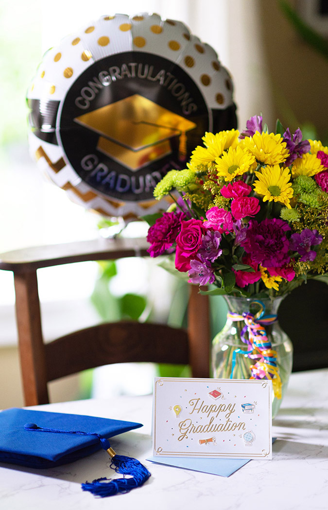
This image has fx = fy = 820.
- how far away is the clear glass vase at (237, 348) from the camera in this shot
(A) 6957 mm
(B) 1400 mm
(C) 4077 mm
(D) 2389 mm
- (B) 1400 mm
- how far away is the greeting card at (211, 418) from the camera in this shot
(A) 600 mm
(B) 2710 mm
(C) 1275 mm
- (C) 1275 mm
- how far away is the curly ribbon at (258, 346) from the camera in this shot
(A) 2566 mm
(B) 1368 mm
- (B) 1368 mm
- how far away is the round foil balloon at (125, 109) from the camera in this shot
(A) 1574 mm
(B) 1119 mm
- (A) 1574 mm
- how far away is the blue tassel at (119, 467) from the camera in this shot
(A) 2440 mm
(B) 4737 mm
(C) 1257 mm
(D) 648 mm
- (C) 1257 mm
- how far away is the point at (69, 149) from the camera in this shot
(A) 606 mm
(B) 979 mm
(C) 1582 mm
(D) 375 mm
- (C) 1582 mm
